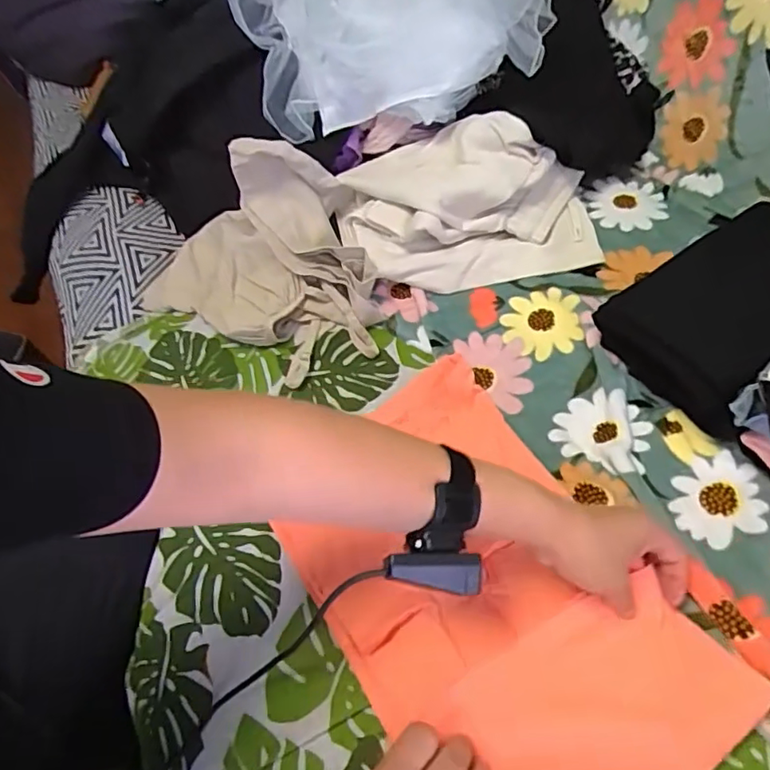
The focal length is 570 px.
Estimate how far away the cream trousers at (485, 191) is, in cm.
74.9
